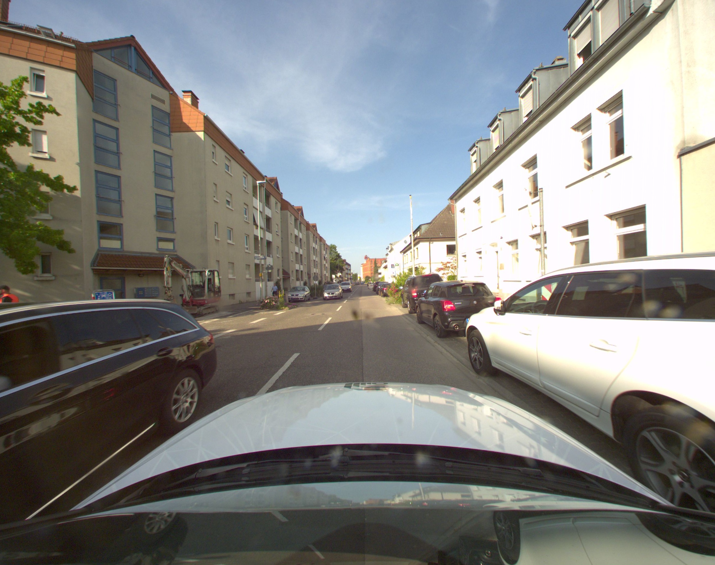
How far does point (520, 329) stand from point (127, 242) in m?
20.5

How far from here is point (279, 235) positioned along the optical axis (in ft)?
112

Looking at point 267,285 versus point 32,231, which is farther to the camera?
point 267,285

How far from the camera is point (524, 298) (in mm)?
3170

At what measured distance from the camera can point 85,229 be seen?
13.3 metres

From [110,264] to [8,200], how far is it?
523 cm

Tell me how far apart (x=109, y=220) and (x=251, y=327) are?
12720mm

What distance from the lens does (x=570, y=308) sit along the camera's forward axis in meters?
2.46

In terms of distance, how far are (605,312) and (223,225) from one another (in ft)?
74.3

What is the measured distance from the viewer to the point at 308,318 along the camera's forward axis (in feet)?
38.0

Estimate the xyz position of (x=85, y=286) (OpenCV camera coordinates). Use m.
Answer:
(-13.52, 0.29, 13.05)

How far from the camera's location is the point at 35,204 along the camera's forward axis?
1093cm

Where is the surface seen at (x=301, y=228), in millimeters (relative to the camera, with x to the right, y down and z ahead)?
(-10796, -9206, 47180)

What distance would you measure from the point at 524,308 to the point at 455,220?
1905 centimetres

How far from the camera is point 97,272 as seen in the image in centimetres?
1404

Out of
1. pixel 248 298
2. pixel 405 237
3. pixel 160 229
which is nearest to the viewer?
pixel 160 229

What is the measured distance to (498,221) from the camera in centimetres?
1438

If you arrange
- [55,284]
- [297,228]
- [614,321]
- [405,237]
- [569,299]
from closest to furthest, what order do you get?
[614,321] < [569,299] < [55,284] < [297,228] < [405,237]

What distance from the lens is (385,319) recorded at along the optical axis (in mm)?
10863

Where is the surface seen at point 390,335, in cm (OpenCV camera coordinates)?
(80, 153, 758)

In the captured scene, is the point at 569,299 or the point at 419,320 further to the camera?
the point at 419,320

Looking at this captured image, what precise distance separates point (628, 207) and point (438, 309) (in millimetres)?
5902

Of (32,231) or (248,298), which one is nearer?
(32,231)
